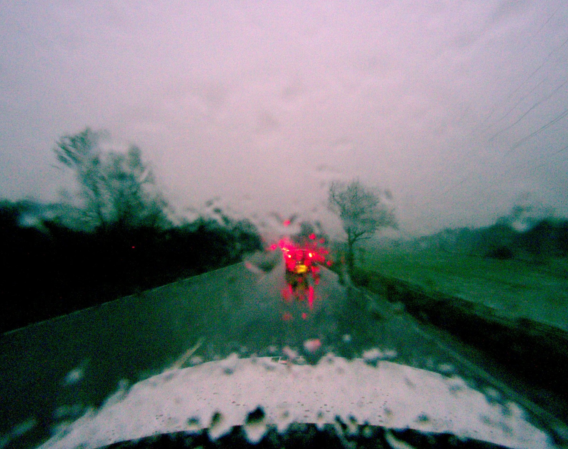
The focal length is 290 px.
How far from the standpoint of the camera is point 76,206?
78.3ft

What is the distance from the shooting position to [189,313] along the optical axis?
7032 millimetres

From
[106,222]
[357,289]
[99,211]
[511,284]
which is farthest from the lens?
[511,284]

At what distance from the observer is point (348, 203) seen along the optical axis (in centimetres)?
3080

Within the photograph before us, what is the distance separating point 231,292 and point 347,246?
77.4ft

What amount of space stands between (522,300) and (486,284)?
9267 millimetres

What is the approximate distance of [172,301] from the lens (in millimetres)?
8494

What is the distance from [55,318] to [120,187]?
22.9m

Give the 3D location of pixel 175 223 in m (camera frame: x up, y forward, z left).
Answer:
(0.05, 27.23, 9.97)

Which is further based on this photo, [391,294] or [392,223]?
[392,223]

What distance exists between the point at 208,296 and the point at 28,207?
16.4 meters

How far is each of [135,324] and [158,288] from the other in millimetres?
5949

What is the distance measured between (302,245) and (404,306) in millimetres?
8697

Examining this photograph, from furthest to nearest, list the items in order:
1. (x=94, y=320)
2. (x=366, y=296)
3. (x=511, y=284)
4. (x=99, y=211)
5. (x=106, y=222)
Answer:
1. (x=511, y=284)
2. (x=99, y=211)
3. (x=106, y=222)
4. (x=366, y=296)
5. (x=94, y=320)

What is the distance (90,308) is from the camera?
7800mm

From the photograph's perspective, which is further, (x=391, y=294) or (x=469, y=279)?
(x=469, y=279)

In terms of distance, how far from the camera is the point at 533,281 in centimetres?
3229

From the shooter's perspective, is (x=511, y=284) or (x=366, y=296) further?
(x=511, y=284)

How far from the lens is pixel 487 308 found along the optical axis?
18353mm

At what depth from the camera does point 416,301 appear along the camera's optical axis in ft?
23.8

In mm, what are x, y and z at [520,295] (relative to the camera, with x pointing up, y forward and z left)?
(-5895, 23914, -19969)

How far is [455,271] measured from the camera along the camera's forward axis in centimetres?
4376

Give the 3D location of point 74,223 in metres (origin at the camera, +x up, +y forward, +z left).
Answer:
(0.02, 15.29, 10.73)
